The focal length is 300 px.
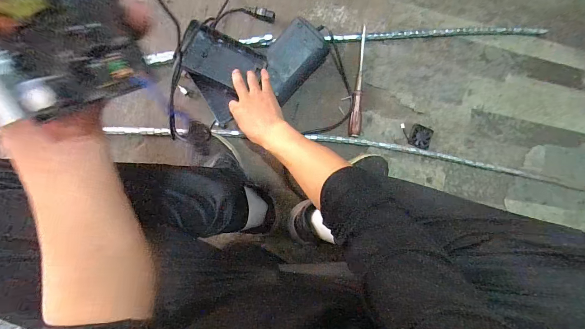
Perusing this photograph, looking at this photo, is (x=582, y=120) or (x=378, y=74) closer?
(x=378, y=74)

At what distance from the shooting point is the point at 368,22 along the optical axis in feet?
2.252

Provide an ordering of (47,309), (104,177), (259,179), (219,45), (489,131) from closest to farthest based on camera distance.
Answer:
(104,177) → (47,309) → (219,45) → (259,179) → (489,131)

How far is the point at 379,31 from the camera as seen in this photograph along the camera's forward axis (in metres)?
0.692

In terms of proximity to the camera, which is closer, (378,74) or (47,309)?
(47,309)

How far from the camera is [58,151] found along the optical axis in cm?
21.1

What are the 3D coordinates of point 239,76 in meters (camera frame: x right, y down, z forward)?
(-0.100, -0.165, 0.555)

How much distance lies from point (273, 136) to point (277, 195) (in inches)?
7.79

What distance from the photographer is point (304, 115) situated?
2.208ft

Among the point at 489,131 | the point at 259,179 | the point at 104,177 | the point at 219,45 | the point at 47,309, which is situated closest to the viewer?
the point at 104,177

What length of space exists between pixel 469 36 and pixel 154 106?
757 millimetres

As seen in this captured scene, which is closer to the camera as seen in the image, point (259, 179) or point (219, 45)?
point (219, 45)

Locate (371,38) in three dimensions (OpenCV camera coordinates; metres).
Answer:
(0.185, -0.294, 0.689)

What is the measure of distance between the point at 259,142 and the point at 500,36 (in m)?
0.680

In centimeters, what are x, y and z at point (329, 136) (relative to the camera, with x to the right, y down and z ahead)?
(8.5, -6.3, 67.4)

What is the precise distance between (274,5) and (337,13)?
0.147 meters

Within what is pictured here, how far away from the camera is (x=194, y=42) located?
566 millimetres

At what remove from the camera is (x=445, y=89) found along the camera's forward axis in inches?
28.76

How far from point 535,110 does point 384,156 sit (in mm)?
432

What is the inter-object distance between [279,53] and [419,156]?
0.404 m

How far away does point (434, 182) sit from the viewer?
2.364 ft

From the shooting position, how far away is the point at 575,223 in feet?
2.559

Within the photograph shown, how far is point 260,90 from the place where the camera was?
536 millimetres
